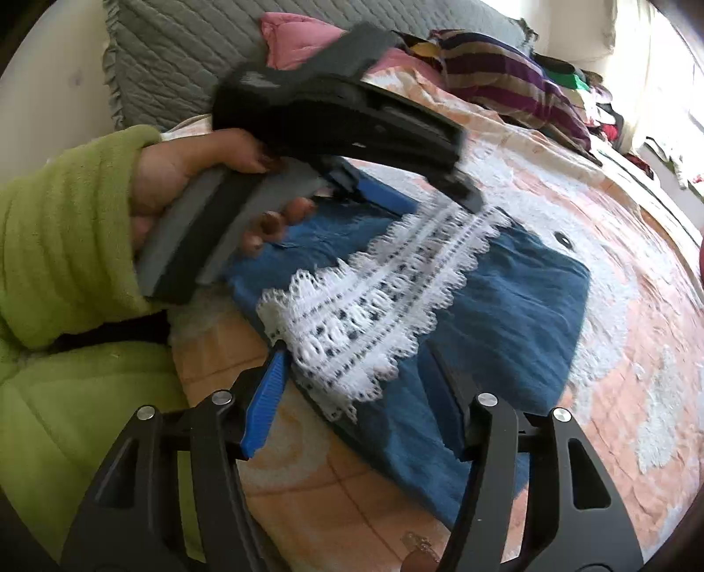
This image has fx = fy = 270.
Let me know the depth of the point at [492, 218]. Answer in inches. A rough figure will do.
8 in
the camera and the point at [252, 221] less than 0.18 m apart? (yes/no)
yes
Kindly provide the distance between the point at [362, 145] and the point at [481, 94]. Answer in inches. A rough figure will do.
26 in
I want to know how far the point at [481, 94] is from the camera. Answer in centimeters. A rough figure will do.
52 cm
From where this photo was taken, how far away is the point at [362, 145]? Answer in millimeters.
111 mm
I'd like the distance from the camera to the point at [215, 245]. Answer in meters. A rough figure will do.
0.13 m
